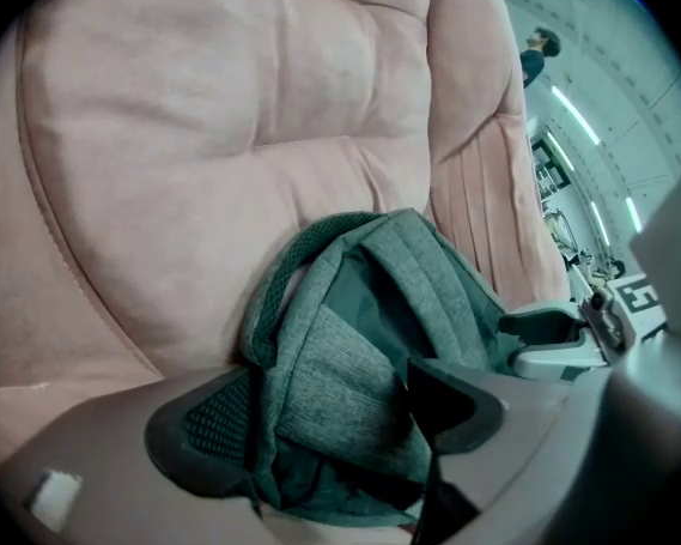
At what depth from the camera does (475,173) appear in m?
0.211

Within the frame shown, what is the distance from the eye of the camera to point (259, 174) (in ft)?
0.331

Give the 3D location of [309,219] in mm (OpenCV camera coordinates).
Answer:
(-24, -42, 137)

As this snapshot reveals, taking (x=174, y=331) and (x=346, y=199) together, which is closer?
(x=174, y=331)

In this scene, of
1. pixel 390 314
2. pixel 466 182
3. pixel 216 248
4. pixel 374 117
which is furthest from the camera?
pixel 466 182

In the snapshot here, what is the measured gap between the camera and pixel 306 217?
0.135 meters

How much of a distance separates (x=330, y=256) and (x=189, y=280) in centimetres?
7.5

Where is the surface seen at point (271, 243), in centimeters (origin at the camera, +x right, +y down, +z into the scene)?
(-4.2, -1.7, 10.3)

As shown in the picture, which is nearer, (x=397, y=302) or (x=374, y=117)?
(x=397, y=302)

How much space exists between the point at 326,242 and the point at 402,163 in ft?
0.532

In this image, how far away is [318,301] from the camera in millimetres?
95

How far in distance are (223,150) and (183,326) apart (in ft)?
0.294

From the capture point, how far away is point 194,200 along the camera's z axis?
6.4cm

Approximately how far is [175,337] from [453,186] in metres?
0.344

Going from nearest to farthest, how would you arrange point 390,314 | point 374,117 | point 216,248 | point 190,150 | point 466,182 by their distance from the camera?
1. point 190,150
2. point 216,248
3. point 390,314
4. point 374,117
5. point 466,182

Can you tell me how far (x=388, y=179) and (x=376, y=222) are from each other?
104mm

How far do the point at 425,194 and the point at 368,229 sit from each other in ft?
0.594

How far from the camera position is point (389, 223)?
12.4 cm

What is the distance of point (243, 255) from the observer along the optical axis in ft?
0.309

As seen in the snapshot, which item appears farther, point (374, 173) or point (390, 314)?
point (374, 173)

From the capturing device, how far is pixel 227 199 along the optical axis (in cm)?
8.2

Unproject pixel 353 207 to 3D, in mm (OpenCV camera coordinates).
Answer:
(13, -65, 174)

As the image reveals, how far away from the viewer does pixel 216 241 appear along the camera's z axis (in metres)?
0.078
